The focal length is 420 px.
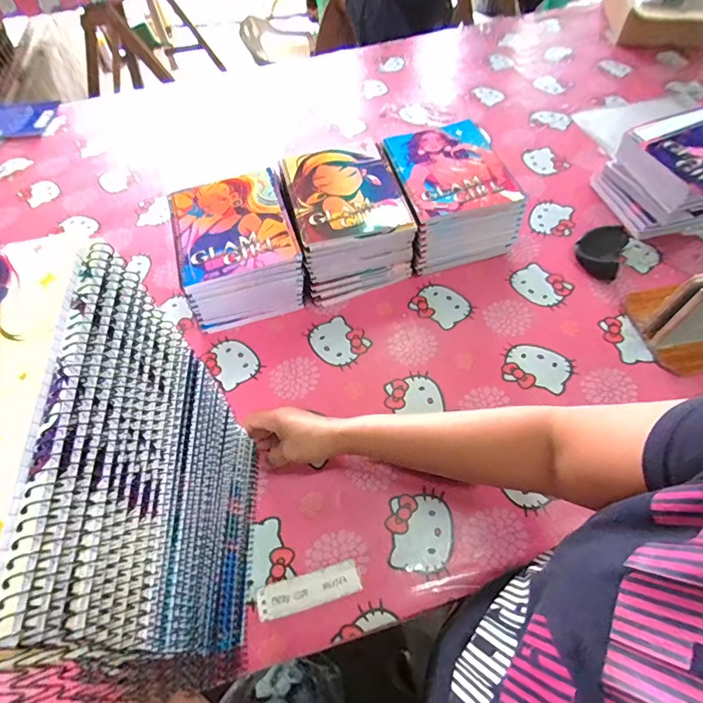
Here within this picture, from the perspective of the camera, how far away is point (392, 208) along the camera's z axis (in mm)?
567

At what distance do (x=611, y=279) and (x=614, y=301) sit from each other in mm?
44

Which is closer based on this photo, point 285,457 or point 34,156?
point 285,457

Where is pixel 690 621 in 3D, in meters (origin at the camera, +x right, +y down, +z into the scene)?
(0.149, 0.119, 0.183)

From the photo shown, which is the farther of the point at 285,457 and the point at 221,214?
the point at 221,214

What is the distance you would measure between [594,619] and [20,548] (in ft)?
0.855

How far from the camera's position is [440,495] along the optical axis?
477mm

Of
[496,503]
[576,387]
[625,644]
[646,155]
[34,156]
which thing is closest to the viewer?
[625,644]

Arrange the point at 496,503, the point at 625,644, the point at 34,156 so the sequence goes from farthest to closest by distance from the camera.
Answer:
the point at 34,156, the point at 496,503, the point at 625,644

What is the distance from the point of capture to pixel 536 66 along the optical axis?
1004 mm

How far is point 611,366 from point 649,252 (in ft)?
0.735

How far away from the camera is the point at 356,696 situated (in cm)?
102.6

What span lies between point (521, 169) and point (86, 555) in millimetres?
871

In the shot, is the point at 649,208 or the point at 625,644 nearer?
the point at 625,644

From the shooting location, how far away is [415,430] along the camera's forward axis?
1.314ft

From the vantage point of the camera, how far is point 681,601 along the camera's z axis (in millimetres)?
188

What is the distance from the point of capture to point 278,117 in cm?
98.4

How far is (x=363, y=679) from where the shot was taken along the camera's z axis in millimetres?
1037

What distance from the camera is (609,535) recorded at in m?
0.247

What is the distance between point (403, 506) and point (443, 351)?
0.216 m

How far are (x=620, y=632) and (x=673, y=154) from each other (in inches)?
25.92

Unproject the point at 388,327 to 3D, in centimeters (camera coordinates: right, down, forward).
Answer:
(5.3, -3.5, 60.4)

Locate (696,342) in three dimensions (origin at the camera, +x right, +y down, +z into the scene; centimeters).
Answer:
(45.4, -1.2, 54.8)
